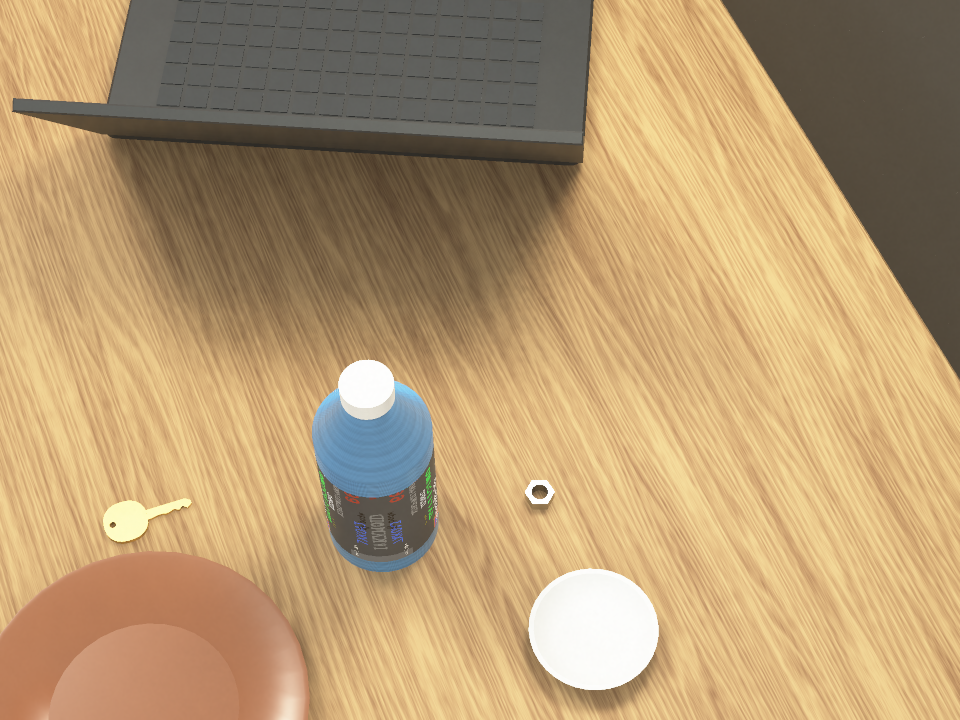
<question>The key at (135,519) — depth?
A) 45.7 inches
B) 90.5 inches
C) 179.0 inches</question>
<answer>A</answer>
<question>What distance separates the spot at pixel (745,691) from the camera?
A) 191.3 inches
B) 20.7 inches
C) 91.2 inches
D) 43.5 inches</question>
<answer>D</answer>
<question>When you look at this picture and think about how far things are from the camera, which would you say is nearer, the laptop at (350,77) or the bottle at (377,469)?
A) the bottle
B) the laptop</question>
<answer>A</answer>
